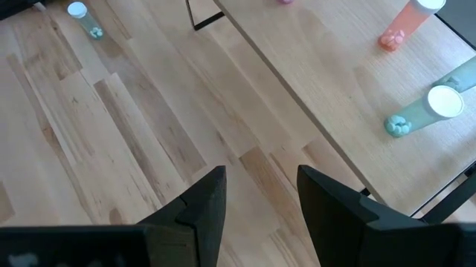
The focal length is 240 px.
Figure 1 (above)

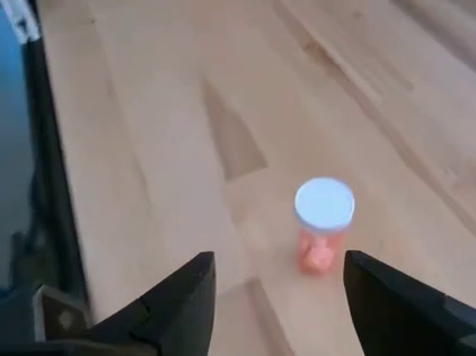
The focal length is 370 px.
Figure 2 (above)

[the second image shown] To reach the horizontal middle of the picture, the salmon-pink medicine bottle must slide left.
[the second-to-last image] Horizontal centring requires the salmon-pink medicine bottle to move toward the left.
